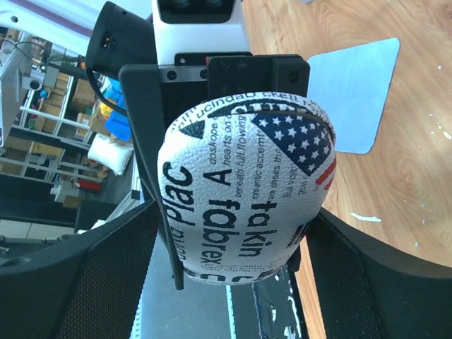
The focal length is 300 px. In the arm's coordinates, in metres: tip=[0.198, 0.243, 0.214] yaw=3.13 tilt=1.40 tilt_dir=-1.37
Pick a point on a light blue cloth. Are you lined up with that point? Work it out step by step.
Light blue cloth: at (352, 70)
Where the gripper would land, going straight down: (410, 252)
Gap right in the image: about -0.021 m
Gap up in the image: about 0.221 m
Image right, in the arm's axes = (cos(yaw), sin(yaw)) = (cos(3.13), sin(3.13)) = (-1.000, 0.012)
Image up, in the arm's axes = (-sin(yaw), cos(yaw)) = (-0.012, -1.000)
Move = gap right * image right + gap up * image up = -0.021 * (-1.000, 0.012) + 0.221 * (-0.012, -1.000) = (0.018, -0.221) m
Target = tip + move = (0.198, 0.243) + (0.018, -0.221) = (0.216, 0.022) m
Distance to move = sqrt(0.018^2 + (-0.221)^2) = 0.222 m
Lined up (within 0.02 m)? 0.222 >= 0.02, so no
